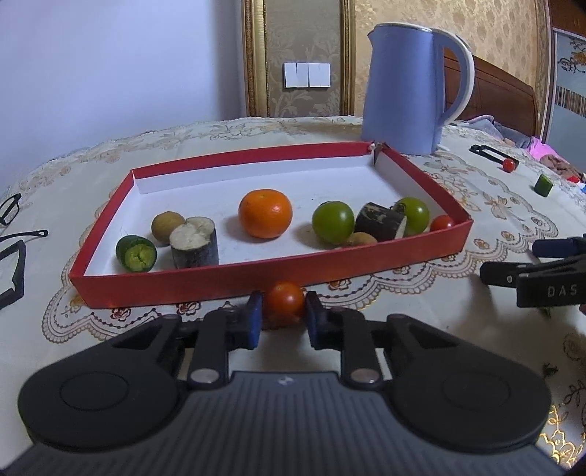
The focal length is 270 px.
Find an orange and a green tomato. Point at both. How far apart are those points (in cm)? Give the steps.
Orange: pixel (265, 212), depth ≈ 20.8 cm
Green tomato: pixel (332, 220), depth ≈ 20.4 cm
Offset across the image ≈ 5.1 cm
Depth offset = 20.8 − 20.4 = 0.4 cm
Distance = √(offset across the image² + depth offset²) = √(5.1² + 0.4²) = 5.1 cm
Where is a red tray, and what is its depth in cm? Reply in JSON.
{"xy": [206, 185], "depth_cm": 30.3}
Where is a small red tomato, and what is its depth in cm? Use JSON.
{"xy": [509, 166], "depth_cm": 37.5}
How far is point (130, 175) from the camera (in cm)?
27.3
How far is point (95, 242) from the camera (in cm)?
18.4
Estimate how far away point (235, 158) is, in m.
0.31
